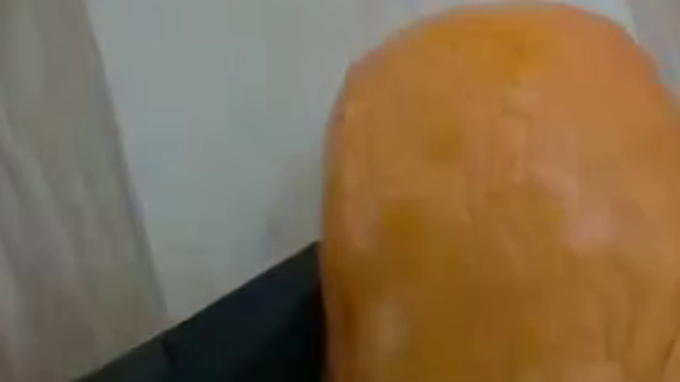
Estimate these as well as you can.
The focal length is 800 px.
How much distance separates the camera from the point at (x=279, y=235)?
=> The point at (x=279, y=235) is at a depth of 128 millimeters.
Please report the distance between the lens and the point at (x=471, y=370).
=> From the lens, the point at (x=471, y=370) is about 71 millimeters away.
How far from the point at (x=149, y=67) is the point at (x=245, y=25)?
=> Measured in 3D, the distance from the point at (x=245, y=25) to the point at (x=149, y=67) is 17 millimeters.
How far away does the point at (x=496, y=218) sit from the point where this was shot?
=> The range from the camera to the point at (x=496, y=218) is 73 millimeters.
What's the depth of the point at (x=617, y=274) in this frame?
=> The depth at the point at (x=617, y=274) is 70 millimeters.
